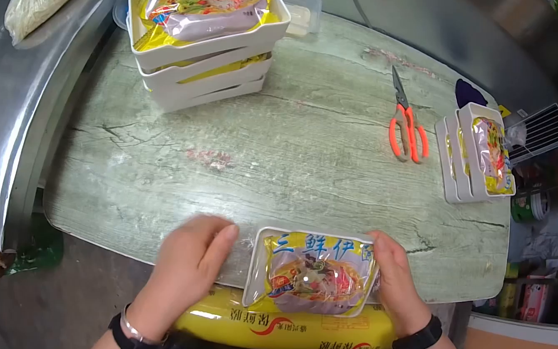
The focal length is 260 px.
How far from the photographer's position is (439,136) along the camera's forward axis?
43.5 cm

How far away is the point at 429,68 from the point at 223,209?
547 millimetres

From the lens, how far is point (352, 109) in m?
0.421

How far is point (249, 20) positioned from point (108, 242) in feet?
1.144

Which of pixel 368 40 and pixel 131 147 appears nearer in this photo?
pixel 131 147

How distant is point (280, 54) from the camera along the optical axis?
42.5 centimetres

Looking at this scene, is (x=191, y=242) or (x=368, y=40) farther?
(x=368, y=40)

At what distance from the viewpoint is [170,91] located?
28.7 centimetres

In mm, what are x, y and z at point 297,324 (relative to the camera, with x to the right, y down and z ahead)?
(28, 200, 300)

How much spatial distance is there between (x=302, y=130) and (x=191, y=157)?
0.570ft

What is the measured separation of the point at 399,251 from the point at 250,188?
0.738 feet

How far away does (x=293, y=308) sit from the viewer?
284 mm

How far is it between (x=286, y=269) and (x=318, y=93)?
0.286 metres

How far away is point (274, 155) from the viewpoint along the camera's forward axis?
1.236 feet

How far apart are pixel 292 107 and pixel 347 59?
16.7 centimetres

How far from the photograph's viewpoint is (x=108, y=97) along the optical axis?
354mm

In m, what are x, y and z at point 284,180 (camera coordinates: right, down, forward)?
(0.008, 0.009, 0.372)

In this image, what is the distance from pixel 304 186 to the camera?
14.74 inches

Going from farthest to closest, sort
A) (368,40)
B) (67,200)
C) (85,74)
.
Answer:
(368,40), (85,74), (67,200)

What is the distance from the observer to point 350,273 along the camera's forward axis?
29.2 centimetres

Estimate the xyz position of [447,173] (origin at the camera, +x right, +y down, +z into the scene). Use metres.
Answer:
(0.321, -0.002, 0.411)

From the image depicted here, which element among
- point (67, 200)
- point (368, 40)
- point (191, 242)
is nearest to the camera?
point (191, 242)
